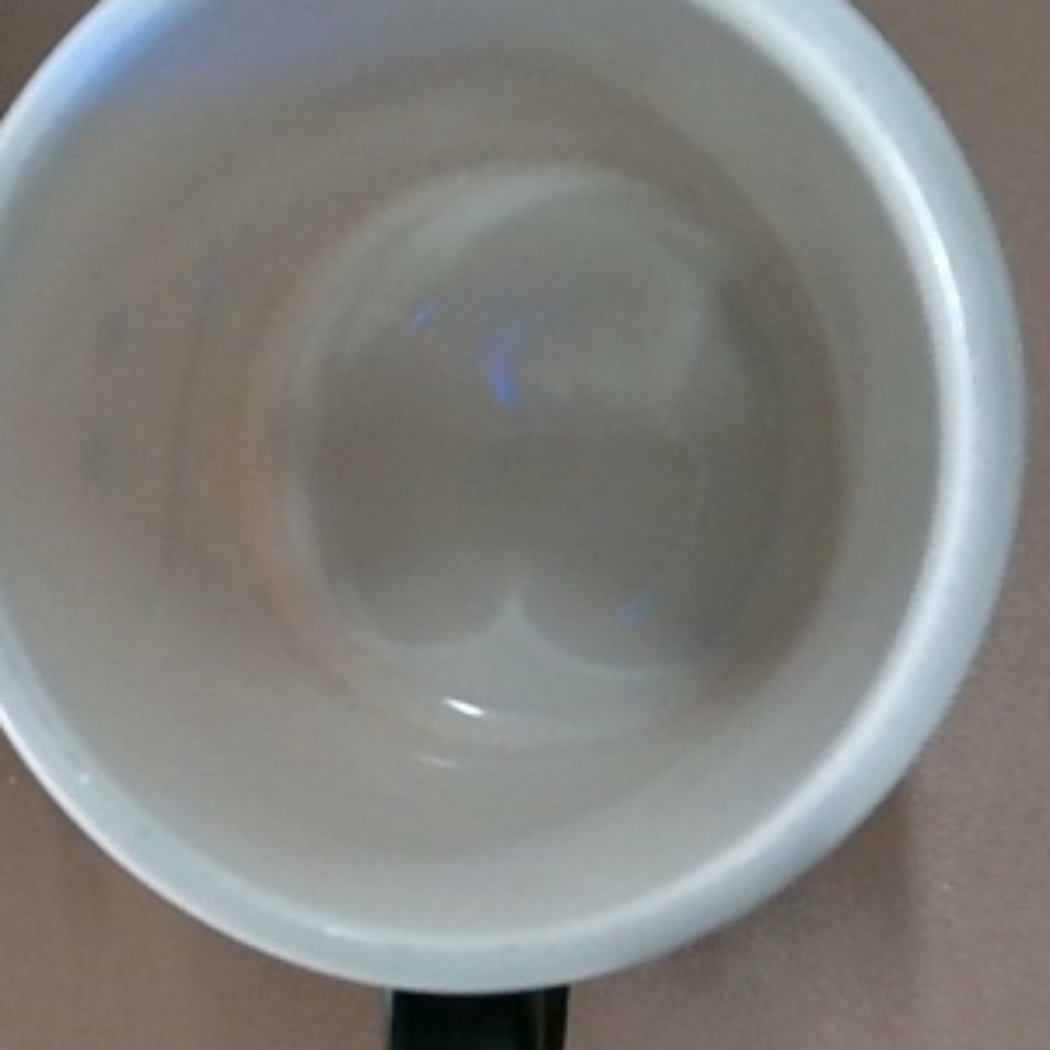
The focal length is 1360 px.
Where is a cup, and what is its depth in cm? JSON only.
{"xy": [470, 383], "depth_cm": 20.0}
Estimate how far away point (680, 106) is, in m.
0.143
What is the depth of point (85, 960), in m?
0.217
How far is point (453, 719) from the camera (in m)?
0.201
